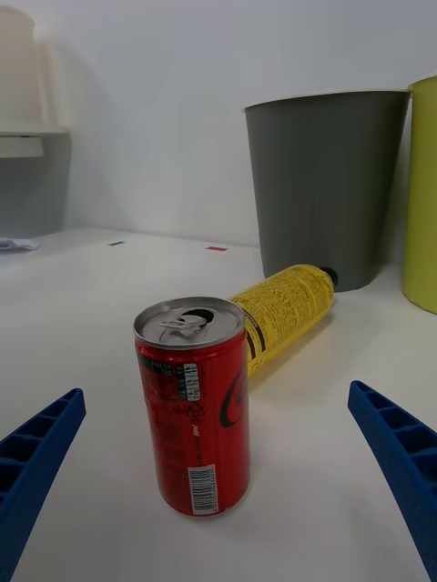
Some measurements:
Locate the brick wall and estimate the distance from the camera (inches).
Brick wall not found
How far is the red can from where the picture was taken in inches? A rough figure will do. Leave out the unit.
6
Depth to the bottle, please. Report lengths in inches. A rough figure will do. Leave out the unit.
12
